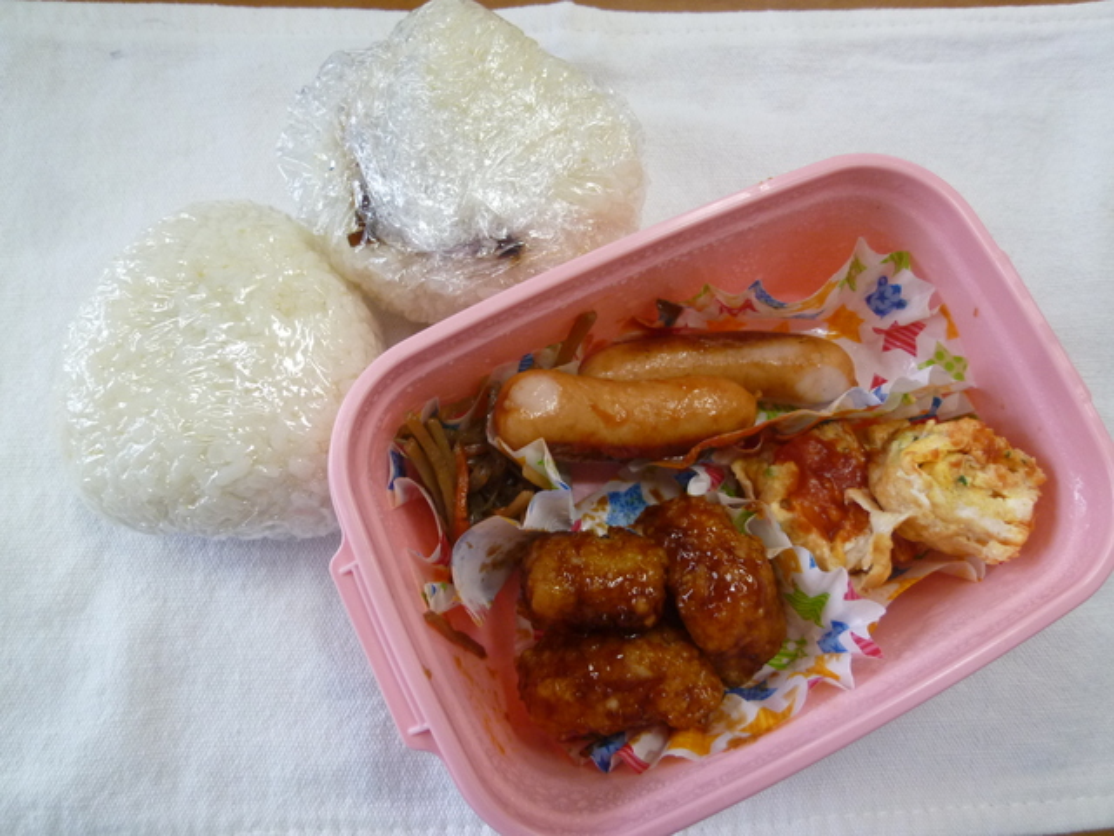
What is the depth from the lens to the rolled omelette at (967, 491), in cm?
21.6
